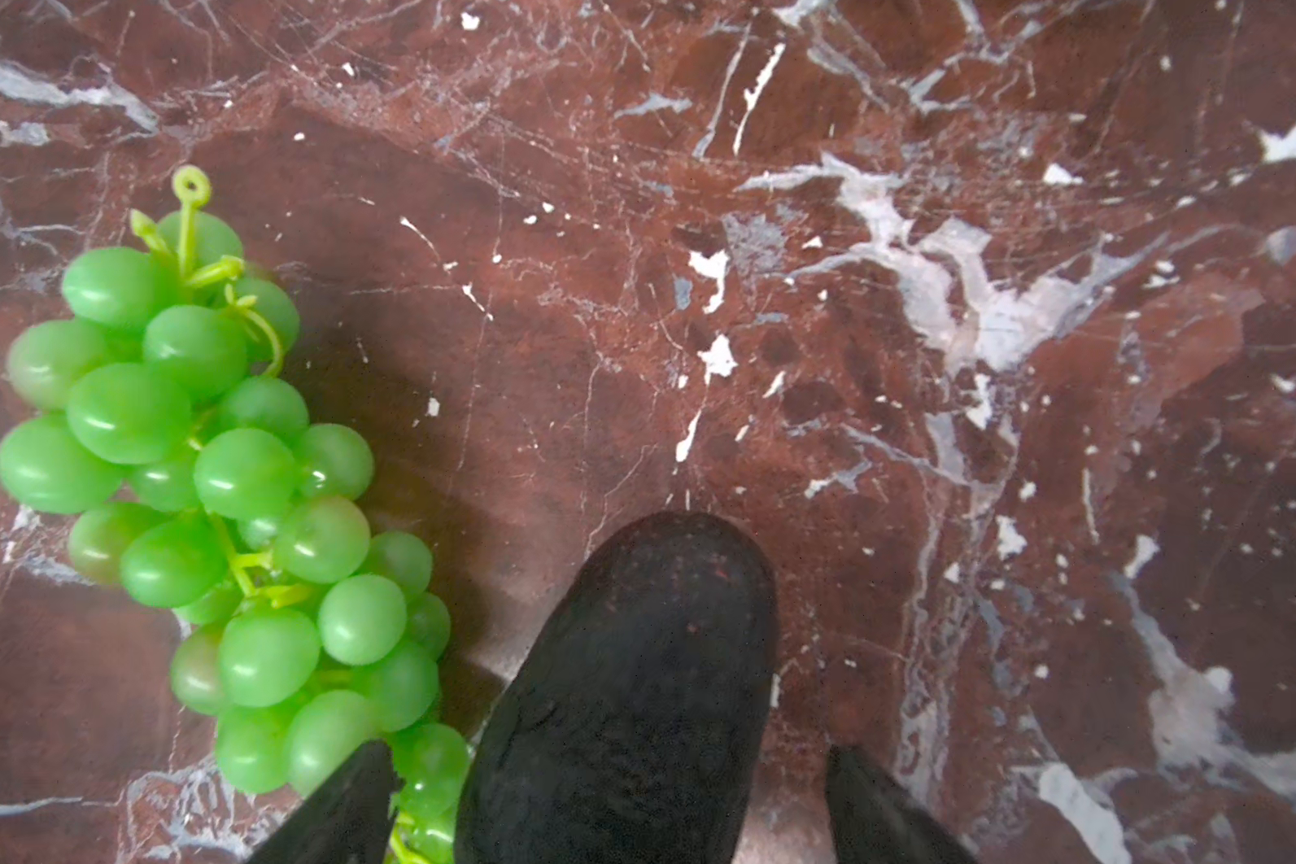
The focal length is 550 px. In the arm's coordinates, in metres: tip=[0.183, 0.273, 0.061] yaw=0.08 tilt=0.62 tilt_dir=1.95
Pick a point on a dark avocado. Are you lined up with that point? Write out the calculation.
Dark avocado: at (608, 788)
Going straight down, the gripper lands at: (596, 766)
Gap right in the image ≈ 0.002 m
Gap up in the image ≈ -0.004 m
Image right, in the arm's axes = (cos(yaw), sin(yaw)) = (cos(0.08), sin(0.08)) = (0.997, 0.080)
Image up, in the arm's axes = (-sin(yaw), cos(yaw)) = (-0.080, 0.997)
Move = gap right × image right + gap up × image up = 0.002 × (0.997, 0.080) + (-0.004) × (-0.080, 0.997) = (0.002, -0.004) m
Target = tip + move = (0.183, 0.273) + (0.002, -0.004) = (0.185, 0.269) m
Length of the move = √(0.002² + (-0.004)²) = 0.004 m
Lined up (within 0.02 m)? 0.004 < 0.02, so yes
